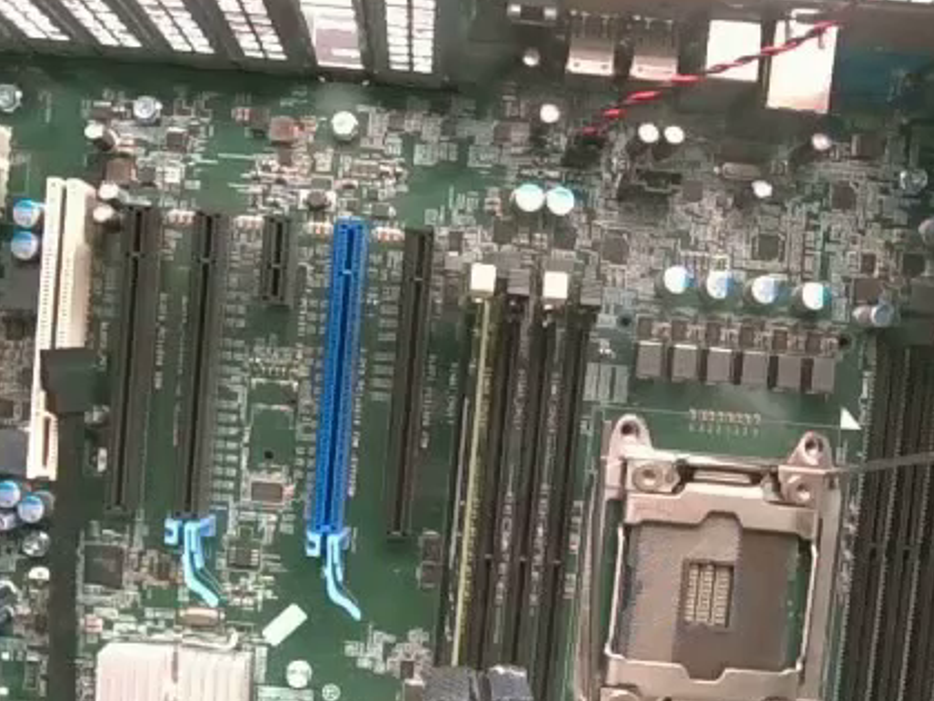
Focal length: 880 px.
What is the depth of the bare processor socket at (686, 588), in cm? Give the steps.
Actual span ≈ 7.6 cm
Edges: (583, 580), (829, 599)
Span in pixels = √((829 - 583)² + (599 - 580)²) = 247 px
Distance = focal length × actual span / span in pixels = 880 × 7.6 / 247 = 27.1 cm
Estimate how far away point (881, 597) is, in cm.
26.6
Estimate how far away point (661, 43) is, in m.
0.244
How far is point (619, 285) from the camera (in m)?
0.262
